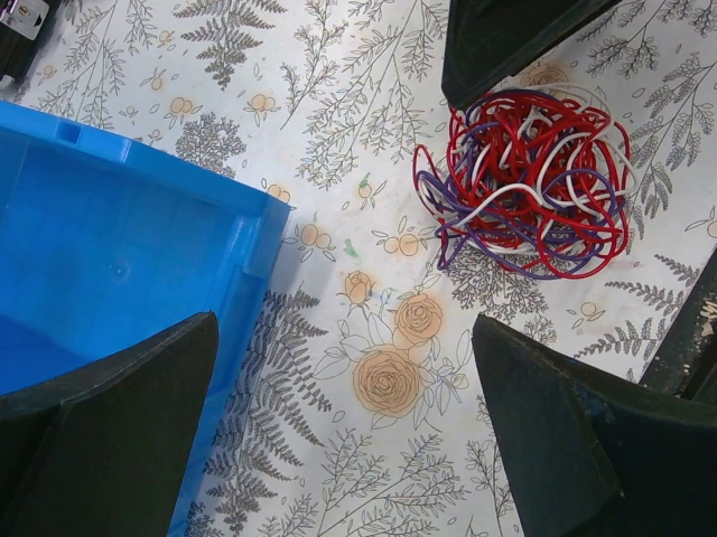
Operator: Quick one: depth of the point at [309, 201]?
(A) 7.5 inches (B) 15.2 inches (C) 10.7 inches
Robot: (C)
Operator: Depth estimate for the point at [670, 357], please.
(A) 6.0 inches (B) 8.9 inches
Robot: (B)
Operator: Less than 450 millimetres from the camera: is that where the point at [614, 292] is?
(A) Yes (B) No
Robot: (A)
